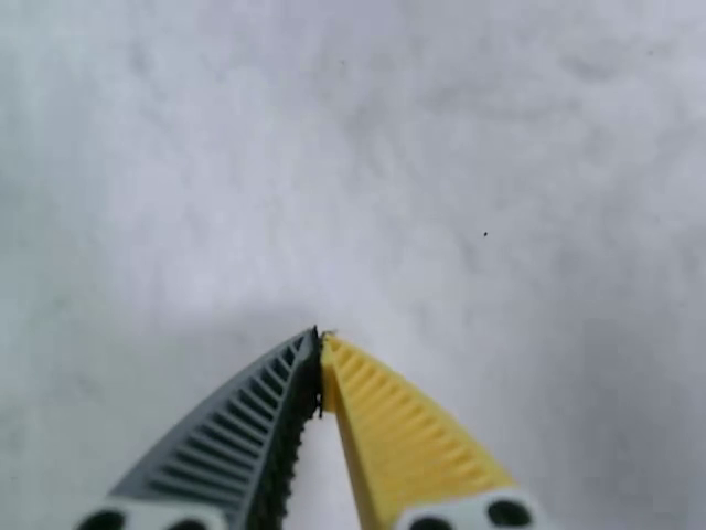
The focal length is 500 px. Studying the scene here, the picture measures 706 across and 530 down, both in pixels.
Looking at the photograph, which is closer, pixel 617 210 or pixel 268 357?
pixel 268 357

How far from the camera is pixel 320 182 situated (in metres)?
0.148

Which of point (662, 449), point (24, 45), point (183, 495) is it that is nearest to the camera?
point (183, 495)

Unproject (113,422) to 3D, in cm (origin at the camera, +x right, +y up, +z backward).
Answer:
(-6.8, -4.4, -14.2)

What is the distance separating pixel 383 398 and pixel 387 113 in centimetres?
8.6

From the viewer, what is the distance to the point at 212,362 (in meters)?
0.143

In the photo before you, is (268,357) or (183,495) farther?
(268,357)

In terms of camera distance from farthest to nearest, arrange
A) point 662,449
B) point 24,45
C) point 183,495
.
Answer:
point 24,45
point 662,449
point 183,495

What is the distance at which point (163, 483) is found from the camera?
79 mm

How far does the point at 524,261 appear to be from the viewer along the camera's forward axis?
0.142 meters

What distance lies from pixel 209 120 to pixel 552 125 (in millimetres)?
102

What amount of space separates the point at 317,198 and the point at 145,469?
0.088 meters

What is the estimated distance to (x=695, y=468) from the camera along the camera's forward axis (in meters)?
0.134

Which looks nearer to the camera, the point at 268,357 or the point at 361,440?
the point at 361,440

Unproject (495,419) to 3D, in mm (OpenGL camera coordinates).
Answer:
(39, -42, -138)

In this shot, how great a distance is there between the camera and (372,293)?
143mm

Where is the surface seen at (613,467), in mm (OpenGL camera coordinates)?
(70, -54, -135)

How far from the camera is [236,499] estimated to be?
0.077 m

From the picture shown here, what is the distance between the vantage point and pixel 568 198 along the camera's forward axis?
14.4cm

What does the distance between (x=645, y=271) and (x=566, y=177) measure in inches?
1.35

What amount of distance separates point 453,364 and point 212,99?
0.107 m

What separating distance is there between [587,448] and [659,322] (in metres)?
0.040

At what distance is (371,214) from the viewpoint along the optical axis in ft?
0.479
